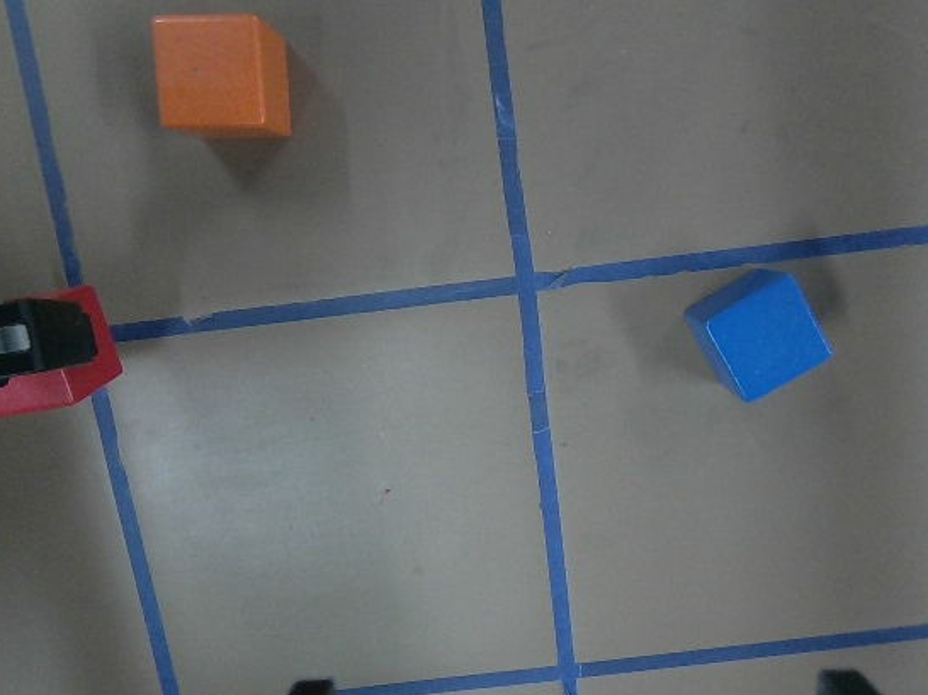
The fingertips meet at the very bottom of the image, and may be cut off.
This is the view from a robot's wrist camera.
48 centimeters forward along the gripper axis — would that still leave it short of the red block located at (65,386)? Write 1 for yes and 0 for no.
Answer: 0
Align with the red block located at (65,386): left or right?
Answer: Left
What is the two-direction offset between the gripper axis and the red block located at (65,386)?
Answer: Left by 21.8 centimeters, up by 4.5 centimeters
